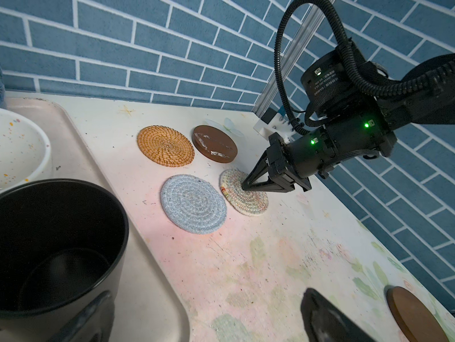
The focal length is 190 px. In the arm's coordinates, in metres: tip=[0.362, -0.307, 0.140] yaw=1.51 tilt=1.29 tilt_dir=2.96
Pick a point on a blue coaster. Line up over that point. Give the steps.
Blue coaster: at (192, 204)
Going straight down, the gripper lands: below the picture
Offset right in the picture ≈ 0.031 m
Offset up in the picture ≈ 0.162 m
Picture right, in the arm's axes = (cos(yaw), sin(yaw)) = (cos(1.51), sin(1.51)) = (0.061, 0.998)
Picture up, in the arm's axes = (-sin(yaw), cos(yaw)) = (-0.998, 0.061)
Move = offset right × picture right + offset up × picture up = 0.031 × (0.061, 0.998) + 0.162 × (-0.998, 0.061) = (-0.160, 0.041) m
Target = tip + move = (0.362, -0.307) + (-0.160, 0.041) = (0.202, -0.266) m
Distance to move = √((-0.160)² + 0.041²) = 0.165 m
Already lined up (within 0.02 m)? 0.165 ≥ 0.02, so no
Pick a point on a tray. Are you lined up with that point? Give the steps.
Tray: at (77, 140)
Going straight down, the gripper lands: below the picture
Offset right in the picture ≈ -0.151 m
Offset up in the picture ≈ 0.217 m
Picture right, in the arm's axes = (cos(yaw), sin(yaw)) = (cos(1.51), sin(1.51)) = (0.061, 0.998)
Picture up, in the arm's axes = (-sin(yaw), cos(yaw)) = (-0.998, 0.061)
Move = offset right × picture right + offset up × picture up = -0.151 × (0.061, 0.998) + 0.217 × (-0.998, 0.061) = (-0.226, -0.137) m
Target = tip + move = (0.362, -0.307) + (-0.226, -0.137) = (0.136, -0.444) m
Distance to move = √((-0.226)² + (-0.137)²) = 0.264 m
Lined up (within 0.02 m)? 0.264 ≥ 0.02, so no
